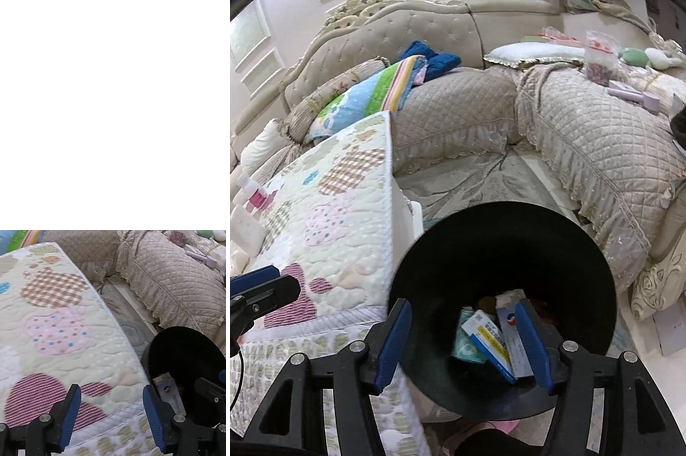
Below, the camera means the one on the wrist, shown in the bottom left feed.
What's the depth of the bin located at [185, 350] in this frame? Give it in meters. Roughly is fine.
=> Somewhere near 0.33 m.
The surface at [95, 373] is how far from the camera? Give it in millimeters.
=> It's 191 mm away.
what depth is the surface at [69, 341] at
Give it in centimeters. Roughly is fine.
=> It's roughly 21 cm from the lens.
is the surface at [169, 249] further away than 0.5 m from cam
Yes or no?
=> yes
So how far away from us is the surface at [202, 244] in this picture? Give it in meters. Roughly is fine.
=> That's 0.80 m.
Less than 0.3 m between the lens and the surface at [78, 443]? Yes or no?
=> yes
